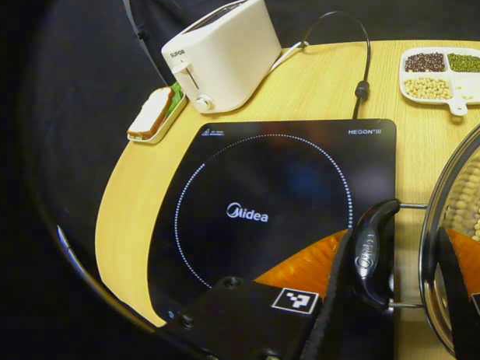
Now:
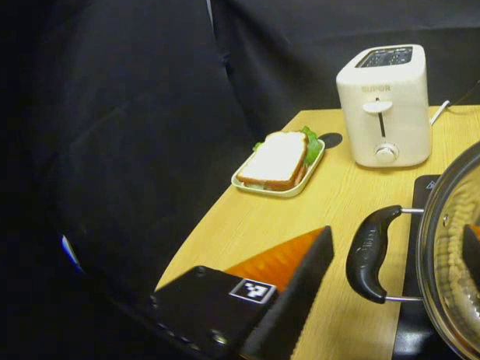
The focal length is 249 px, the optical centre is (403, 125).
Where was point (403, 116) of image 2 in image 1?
[205, 71]
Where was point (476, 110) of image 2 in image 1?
[328, 49]
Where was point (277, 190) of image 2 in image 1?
[146, 139]
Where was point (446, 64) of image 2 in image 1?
[310, 5]
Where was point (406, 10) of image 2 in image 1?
out of view
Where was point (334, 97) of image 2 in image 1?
hidden
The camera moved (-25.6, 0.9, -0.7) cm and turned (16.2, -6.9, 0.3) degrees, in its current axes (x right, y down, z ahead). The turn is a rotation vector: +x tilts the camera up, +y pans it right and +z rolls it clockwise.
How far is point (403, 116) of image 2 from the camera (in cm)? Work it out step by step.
Match in image 1: (205, 71)
Lens distortion: too large to triangulate
Estimated depth ≈ 32.5 cm
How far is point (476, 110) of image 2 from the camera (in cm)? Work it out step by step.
Match in image 1: (328, 49)
Lens distortion: too large to triangulate
Estimated depth ≈ 52.4 cm
